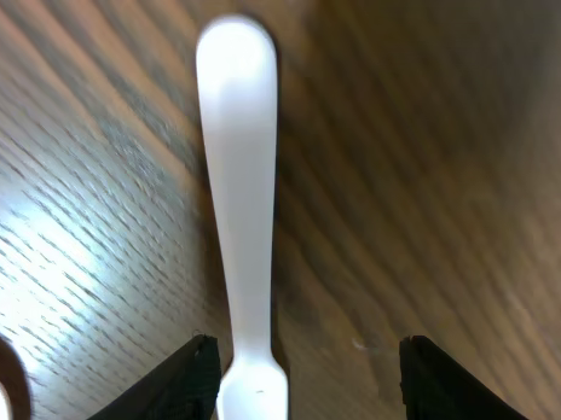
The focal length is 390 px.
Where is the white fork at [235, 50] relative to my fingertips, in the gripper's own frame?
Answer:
left by 19mm / up by 66mm / forward by 50mm
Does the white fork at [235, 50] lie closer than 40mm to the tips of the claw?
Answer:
no
